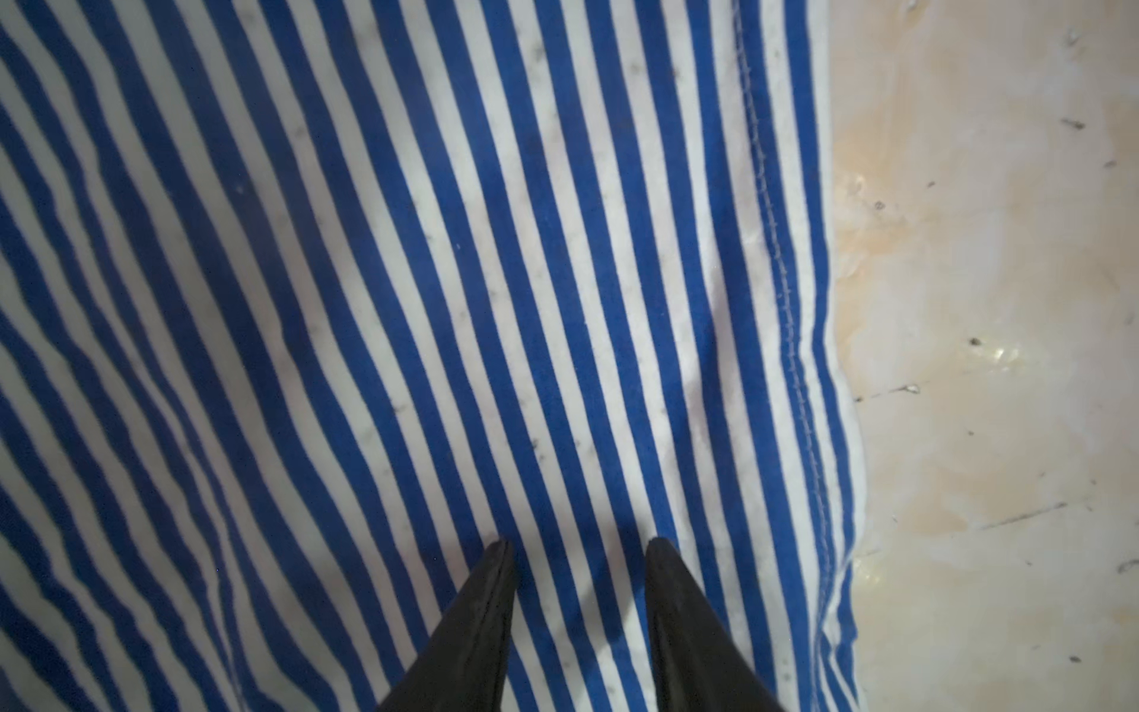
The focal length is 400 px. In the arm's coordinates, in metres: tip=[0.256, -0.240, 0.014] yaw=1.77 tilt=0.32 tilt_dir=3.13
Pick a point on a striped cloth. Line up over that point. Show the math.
Striped cloth: at (417, 263)
Where the gripper would land: (571, 557)
Offset right in the image ≈ -0.032 m
Offset up in the image ≈ 0.068 m
Image right, in the arm's axes = (cos(yaw), sin(yaw)) = (cos(1.77), sin(1.77)) = (-0.198, 0.980)
Image up, in the arm's axes = (-sin(yaw), cos(yaw)) = (-0.980, -0.198)
Move = offset right * image right + offset up * image up = -0.032 * (-0.198, 0.980) + 0.068 * (-0.980, -0.198) = (-0.060, -0.045) m
Target = tip + move = (0.256, -0.240) + (-0.060, -0.045) = (0.196, -0.285) m
Distance to move = sqrt((-0.060)^2 + (-0.045)^2) = 0.075 m
Lined up before the move (within 0.02 m)? 0.075 >= 0.02, so no
